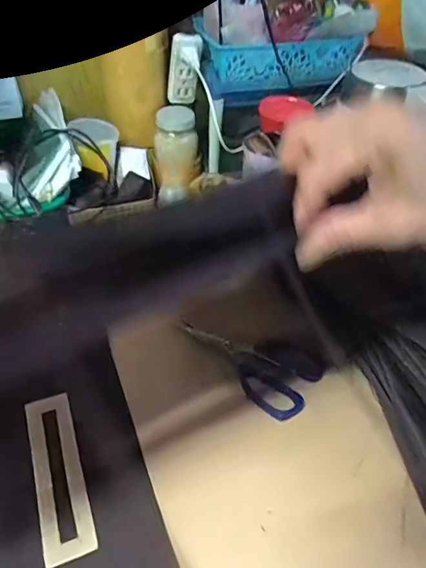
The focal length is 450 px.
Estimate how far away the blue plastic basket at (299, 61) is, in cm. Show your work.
Edges: (193, 25), (361, 46)
Physical span parallel to the image plane ≈ 26.4 cm
Span in the image = √((361 - 193)² + (46 - 25)²) = 169 px
Depth = focal length × physical span / span in the image = 450 × 26.4 / 169 = 70.3 cm
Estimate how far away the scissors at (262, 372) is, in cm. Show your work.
Edges: (178, 324), (305, 406)
Physical span parallel to the image plane ≈ 17.1 cm
Span in the image = √((305 - 178)² + (406 - 324)²) = 151 px
Depth = focal length × physical span / span in the image = 450 × 17.1 / 151 = 51.0 cm
